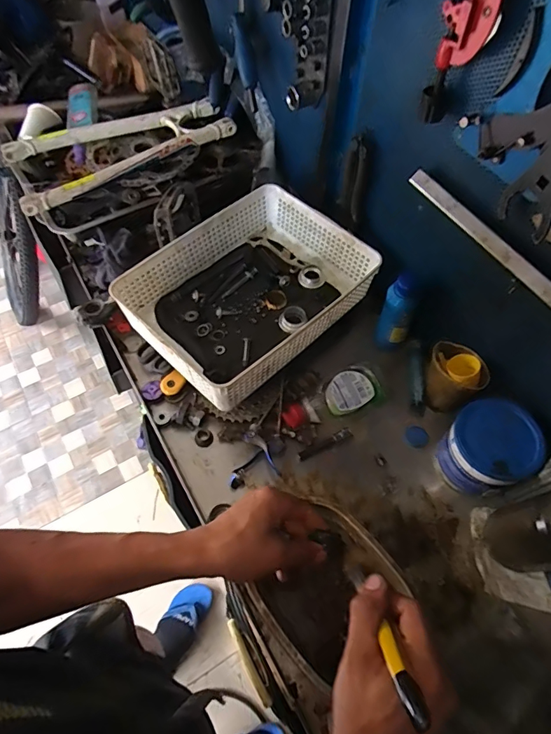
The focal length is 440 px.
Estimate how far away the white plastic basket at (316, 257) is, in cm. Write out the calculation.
Endpoints: (161, 356), (327, 217)
Real size: about 33.0 cm
Size in pixels = sqrt((327 - 161)^2 + (356 - 217)^2) = 217 px
Depth = focal length * real size / size in pixels = 440 * 33.0 / 217 = 66.9 cm
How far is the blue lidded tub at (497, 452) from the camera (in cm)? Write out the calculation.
Endpoints: (435, 452), (547, 452)
Real size: about 14.7 cm
Size in pixels = 547 - 435 = 112 px
Depth = focal length * real size / size in pixels = 440 * 14.7 / 112 = 57.8 cm
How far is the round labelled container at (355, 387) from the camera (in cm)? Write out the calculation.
Endpoints: (326, 406), (376, 377)
Real size: about 8.6 cm
Size in pixels = sqrt((376 - 326)^2 + (406 - 377)^2) = 58 px
Depth = focal length * real size / size in pixels = 440 * 8.6 / 58 = 65.2 cm
